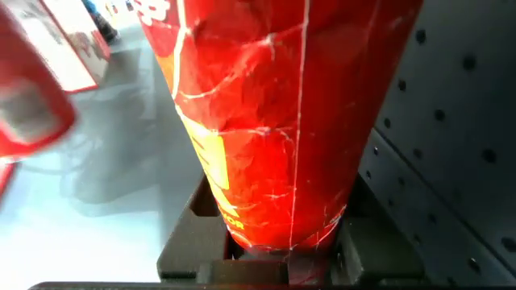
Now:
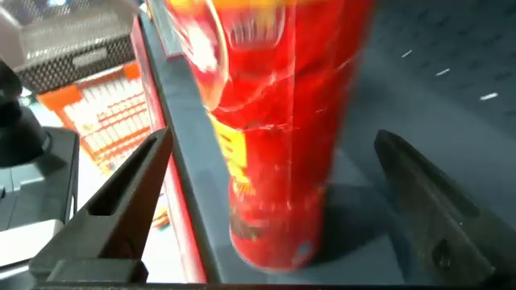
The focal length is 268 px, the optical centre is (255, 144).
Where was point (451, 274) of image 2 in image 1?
on the gripper
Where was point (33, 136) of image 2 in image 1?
out of view
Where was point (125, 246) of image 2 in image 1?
on the gripper
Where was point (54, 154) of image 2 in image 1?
out of view
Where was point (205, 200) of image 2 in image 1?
out of view
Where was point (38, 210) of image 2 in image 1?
out of view
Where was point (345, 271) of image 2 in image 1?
out of view
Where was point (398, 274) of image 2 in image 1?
out of view
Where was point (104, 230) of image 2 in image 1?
on the gripper
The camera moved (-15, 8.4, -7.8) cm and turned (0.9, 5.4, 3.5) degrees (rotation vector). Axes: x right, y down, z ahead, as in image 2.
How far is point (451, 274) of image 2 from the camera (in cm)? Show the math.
In image 1: it moves with the camera, so can't triangulate
Estimated depth: about 7.6 cm
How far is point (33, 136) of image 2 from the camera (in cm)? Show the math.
In image 1: out of view, so can't triangulate
Estimated depth: about 42.2 cm
